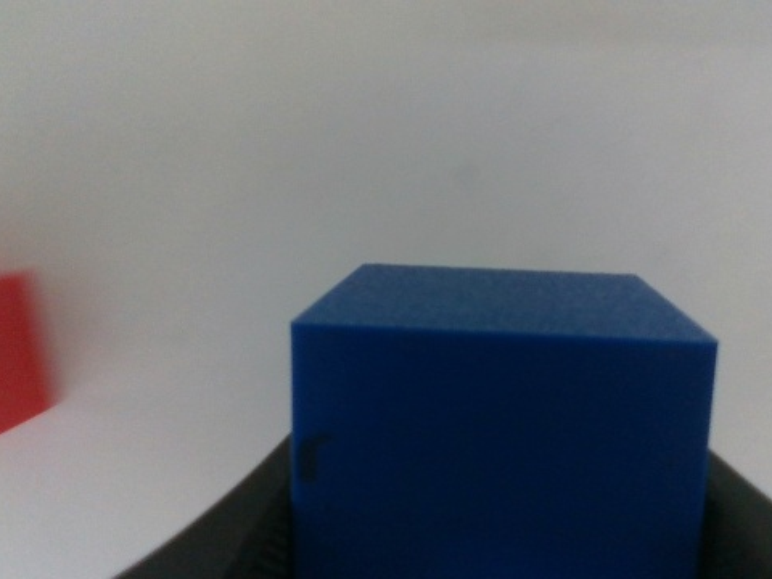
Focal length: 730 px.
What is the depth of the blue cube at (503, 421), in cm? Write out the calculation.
Physical span ≈ 5.4 cm
Opposite edges: (293, 421), (710, 421)
Apparent span = 710 − 293 = 417 px
Distance from the camera = focal length × physical span / apparent span = 730 × 5.4 / 417 = 9.5 cm
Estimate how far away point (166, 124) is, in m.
0.249
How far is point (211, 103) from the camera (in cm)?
24.9
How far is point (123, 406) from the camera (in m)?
0.254
